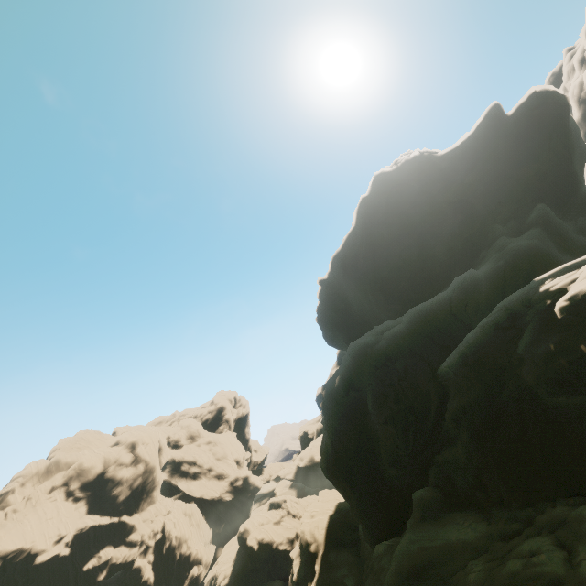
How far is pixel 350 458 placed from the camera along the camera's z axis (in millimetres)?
28438

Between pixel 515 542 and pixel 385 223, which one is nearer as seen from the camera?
pixel 515 542

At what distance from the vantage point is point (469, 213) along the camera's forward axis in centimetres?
3859

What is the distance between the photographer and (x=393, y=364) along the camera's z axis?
2534cm

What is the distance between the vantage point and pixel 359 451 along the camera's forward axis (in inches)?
1107

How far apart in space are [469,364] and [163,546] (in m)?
77.7

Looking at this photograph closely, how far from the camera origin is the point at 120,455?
2940 inches

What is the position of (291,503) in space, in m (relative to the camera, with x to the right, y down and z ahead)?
(-0.28, 42.72, 59.56)

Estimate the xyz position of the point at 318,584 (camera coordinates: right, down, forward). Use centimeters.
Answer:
(292, 3384, 3400)

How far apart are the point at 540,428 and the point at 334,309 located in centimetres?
4002

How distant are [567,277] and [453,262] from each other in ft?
78.1

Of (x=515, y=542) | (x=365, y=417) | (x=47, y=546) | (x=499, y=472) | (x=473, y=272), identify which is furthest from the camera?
(x=47, y=546)

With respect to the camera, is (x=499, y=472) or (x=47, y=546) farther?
(x=47, y=546)

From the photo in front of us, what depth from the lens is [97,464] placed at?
7238cm

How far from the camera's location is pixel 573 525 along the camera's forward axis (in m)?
12.7

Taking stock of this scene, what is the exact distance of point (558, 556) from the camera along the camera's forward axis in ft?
39.0

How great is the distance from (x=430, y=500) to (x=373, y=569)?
6.13 meters

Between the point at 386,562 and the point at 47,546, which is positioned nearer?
the point at 386,562

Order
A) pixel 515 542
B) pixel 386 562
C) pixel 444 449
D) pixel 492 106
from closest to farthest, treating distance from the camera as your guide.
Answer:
pixel 515 542, pixel 386 562, pixel 444 449, pixel 492 106

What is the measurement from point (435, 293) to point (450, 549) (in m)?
26.8

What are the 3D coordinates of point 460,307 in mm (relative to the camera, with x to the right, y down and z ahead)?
(15113, 1284, 26500)

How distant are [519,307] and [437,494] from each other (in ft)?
46.6

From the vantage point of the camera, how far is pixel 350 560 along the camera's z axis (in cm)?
3416
